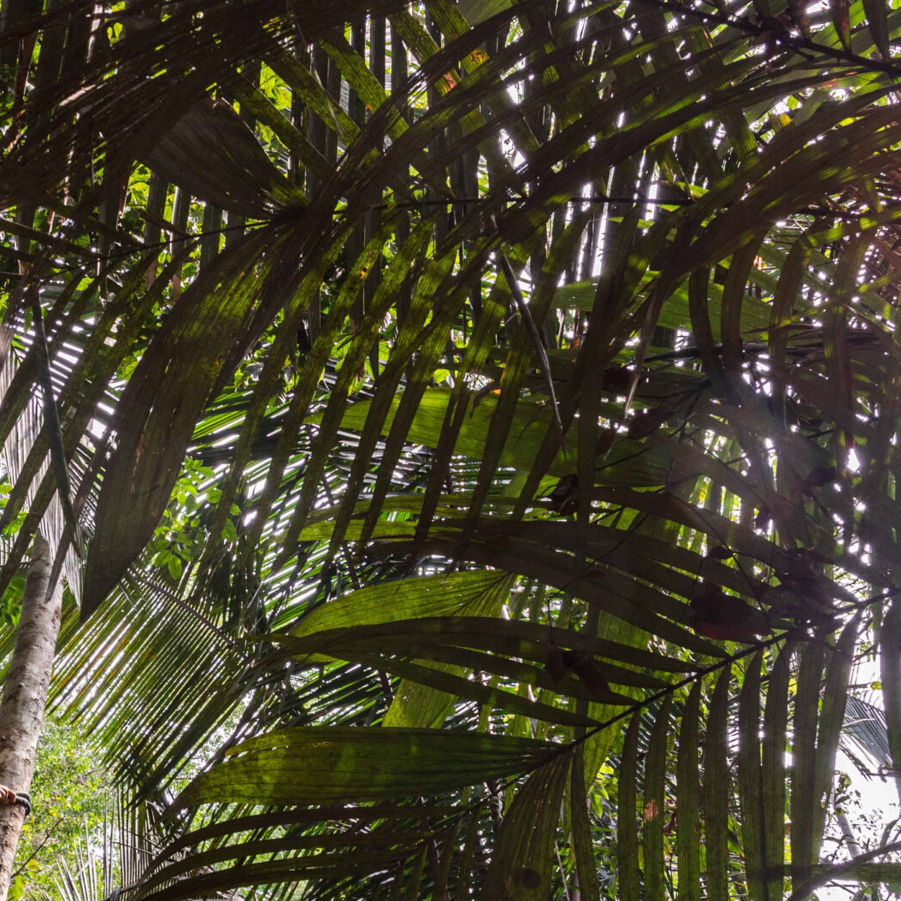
Camera distance of the broad green leaf at pixel (x=360, y=763)? (in meters) Just the number. 1.89
how far away is the spot at pixel (x=525, y=785) from the camera in this shot
(in meters) Just the number. 1.95
Estimate the distance from the camera to the spot at pixel (x=663, y=671). (in meters) Just the number. 1.95
So is the spot at pixel (x=494, y=818) further from the camera than 3.7 metres, would you say? no
Find the distance between the spot at pixel (x=380, y=858) and the camera. (in meters) Just the number. 1.94
